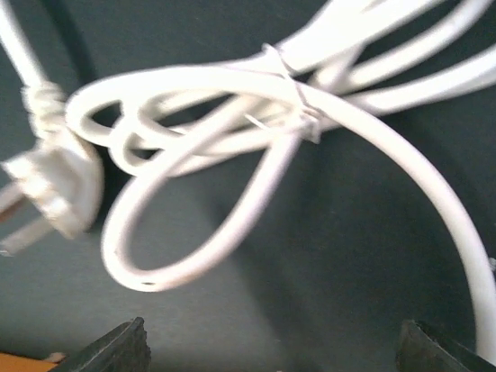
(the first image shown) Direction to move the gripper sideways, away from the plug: right.
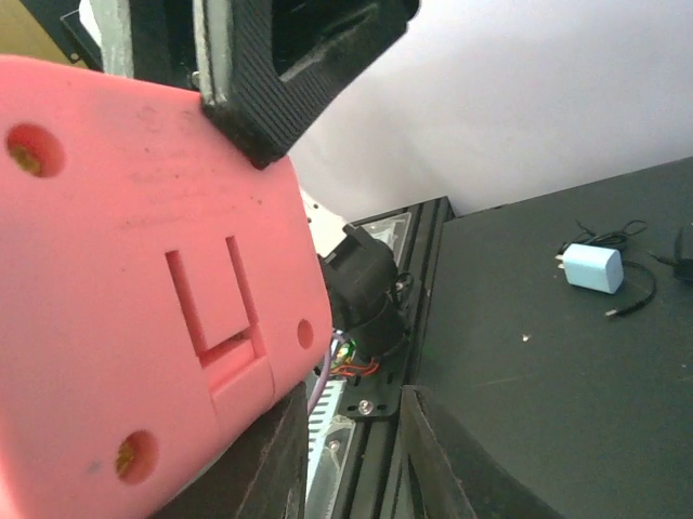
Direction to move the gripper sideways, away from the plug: left.
